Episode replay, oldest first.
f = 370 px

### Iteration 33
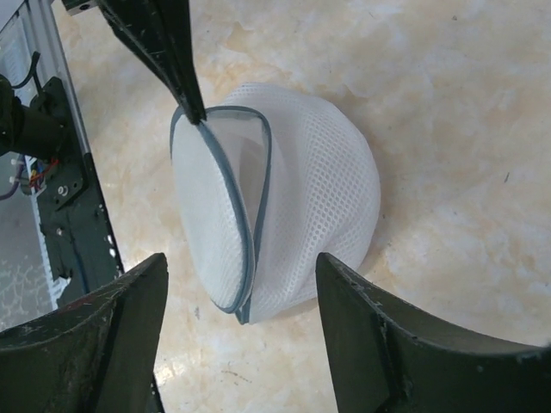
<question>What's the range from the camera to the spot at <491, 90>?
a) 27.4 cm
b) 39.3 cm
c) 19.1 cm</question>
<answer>a)</answer>

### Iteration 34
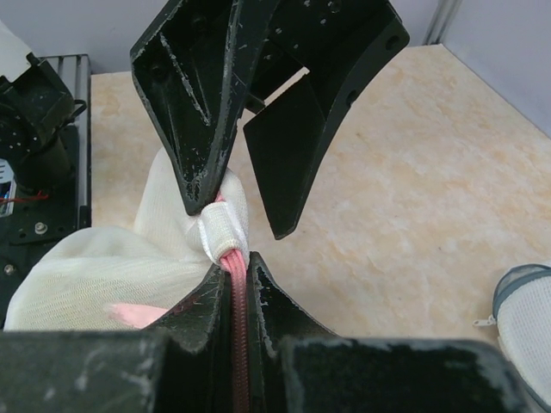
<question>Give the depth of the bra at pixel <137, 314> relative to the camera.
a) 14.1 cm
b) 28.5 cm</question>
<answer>a)</answer>
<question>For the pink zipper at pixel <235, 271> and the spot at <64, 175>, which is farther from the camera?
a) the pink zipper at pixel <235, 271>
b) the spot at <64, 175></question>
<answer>b)</answer>
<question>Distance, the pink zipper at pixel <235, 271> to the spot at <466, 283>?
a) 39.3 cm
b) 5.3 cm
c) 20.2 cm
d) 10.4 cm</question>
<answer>a)</answer>

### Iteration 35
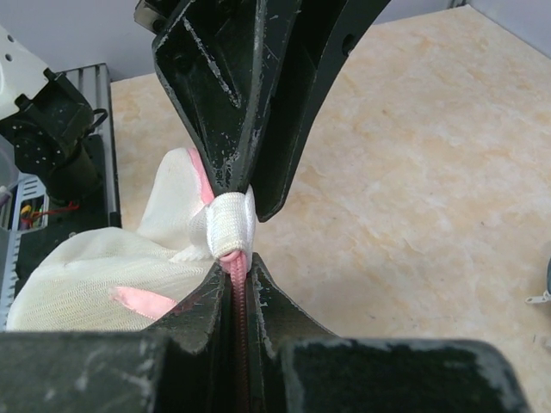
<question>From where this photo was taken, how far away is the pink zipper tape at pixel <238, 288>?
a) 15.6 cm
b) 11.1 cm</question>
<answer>b)</answer>
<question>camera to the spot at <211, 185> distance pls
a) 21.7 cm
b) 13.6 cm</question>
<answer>b)</answer>
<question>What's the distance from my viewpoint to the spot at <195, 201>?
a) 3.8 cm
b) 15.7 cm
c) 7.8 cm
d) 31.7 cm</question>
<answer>b)</answer>
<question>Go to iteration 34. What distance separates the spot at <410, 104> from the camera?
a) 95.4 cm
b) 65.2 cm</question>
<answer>b)</answer>
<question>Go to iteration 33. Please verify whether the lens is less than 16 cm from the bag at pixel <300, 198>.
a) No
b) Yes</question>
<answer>a)</answer>

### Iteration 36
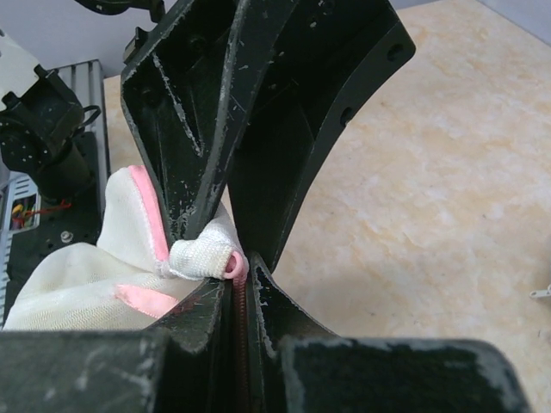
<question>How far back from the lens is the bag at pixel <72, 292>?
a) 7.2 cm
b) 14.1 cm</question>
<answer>b)</answer>
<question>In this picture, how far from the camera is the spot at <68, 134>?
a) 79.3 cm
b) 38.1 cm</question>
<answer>b)</answer>
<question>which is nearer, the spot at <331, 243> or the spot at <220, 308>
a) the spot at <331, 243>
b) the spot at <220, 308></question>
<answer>b)</answer>
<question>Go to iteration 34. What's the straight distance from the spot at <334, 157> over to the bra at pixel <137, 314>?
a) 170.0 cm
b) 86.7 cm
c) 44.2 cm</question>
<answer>c)</answer>
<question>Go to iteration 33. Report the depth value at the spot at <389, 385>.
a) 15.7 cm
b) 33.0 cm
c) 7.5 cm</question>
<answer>c)</answer>
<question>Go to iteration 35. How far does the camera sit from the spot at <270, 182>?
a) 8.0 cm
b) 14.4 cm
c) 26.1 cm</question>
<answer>b)</answer>
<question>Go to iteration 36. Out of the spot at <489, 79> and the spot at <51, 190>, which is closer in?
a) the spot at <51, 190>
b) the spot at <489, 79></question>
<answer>a)</answer>
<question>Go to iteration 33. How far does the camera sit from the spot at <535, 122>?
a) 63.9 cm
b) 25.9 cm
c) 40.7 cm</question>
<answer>b)</answer>
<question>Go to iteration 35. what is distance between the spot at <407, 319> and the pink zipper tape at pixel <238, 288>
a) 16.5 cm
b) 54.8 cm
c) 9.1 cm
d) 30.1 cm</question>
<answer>d)</answer>
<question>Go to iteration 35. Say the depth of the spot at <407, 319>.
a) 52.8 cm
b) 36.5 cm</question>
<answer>b)</answer>
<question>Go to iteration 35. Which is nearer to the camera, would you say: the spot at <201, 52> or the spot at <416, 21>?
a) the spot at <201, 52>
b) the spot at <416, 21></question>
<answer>a)</answer>
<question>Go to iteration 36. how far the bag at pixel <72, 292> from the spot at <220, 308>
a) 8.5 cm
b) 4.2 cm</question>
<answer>a)</answer>
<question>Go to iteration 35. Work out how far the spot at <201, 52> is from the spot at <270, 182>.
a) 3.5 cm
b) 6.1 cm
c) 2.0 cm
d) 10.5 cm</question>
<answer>b)</answer>
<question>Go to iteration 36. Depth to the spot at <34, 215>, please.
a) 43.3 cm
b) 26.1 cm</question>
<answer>a)</answer>
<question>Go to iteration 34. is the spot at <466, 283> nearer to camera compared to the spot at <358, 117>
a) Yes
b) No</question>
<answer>a)</answer>
